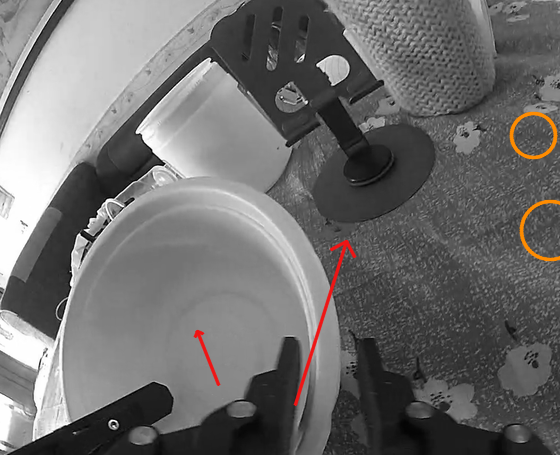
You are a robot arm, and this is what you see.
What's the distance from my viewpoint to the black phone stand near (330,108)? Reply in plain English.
Approximately 16.5 centimetres.
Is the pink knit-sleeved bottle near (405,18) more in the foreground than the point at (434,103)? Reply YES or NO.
YES
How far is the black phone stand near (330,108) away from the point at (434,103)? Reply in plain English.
Best guess: 6.5 centimetres.
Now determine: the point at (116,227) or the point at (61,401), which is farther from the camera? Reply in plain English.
The point at (61,401) is the more distant one.
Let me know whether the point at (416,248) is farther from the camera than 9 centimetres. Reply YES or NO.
YES
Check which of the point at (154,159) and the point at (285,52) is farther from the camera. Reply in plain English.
The more distant is the point at (154,159).
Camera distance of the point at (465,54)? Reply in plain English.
Estimated at 14.0 centimetres.
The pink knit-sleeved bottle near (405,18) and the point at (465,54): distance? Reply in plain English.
~4.1 centimetres
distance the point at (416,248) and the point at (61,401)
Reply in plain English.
Around 49.5 centimetres, point to point.
